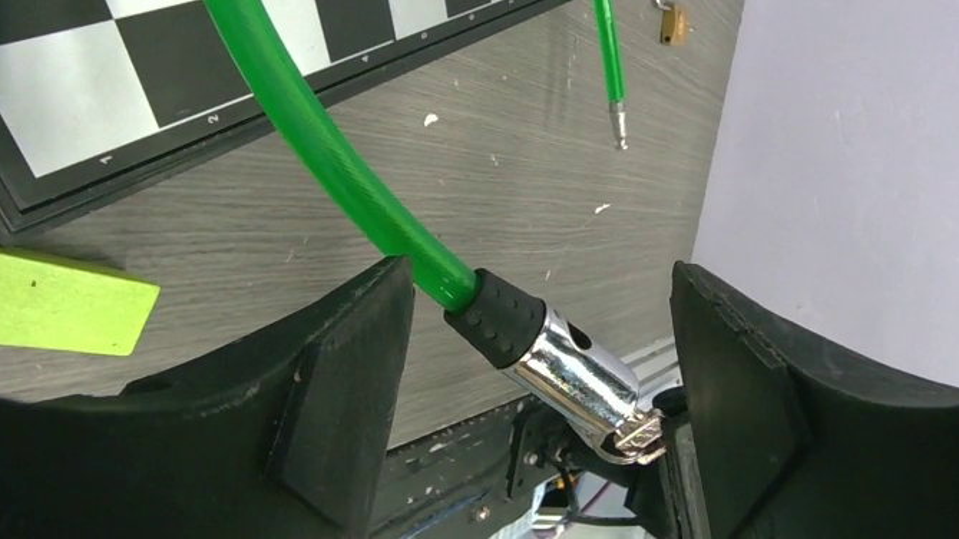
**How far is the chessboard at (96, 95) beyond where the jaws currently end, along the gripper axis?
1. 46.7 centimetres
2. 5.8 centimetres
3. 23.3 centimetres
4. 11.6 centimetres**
2

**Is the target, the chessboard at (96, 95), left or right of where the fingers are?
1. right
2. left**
2

